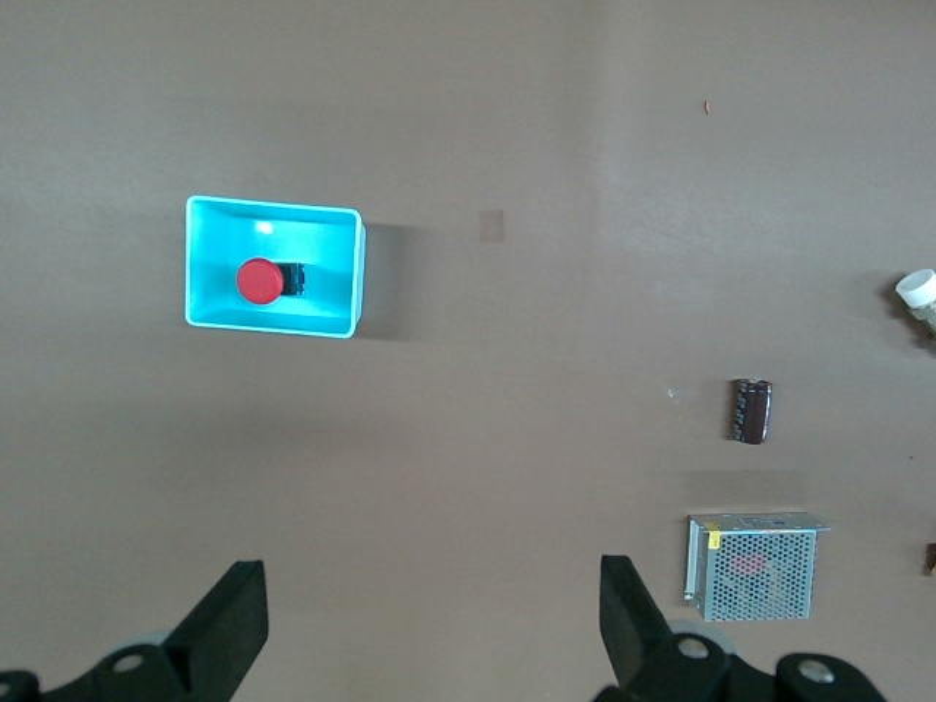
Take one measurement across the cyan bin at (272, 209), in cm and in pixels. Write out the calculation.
Actual span ≈ 15.3 cm
Edge pixels: (186, 260), (363, 274)
Span in the image = √((363 − 186)² + (274 − 260)²) = 178 px
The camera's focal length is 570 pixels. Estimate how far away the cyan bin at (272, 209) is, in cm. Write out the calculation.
Depth = focal length × actual span / span in the image = 570 × 15.3 / 178 = 49.0 cm
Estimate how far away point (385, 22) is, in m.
0.52
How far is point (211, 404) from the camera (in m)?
0.57
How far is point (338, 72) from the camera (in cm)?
52.1
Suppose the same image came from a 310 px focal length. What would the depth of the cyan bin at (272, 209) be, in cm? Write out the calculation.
Depth = focal length × actual span / span in the image = 310 × 15.3 / 178 = 26.6 cm
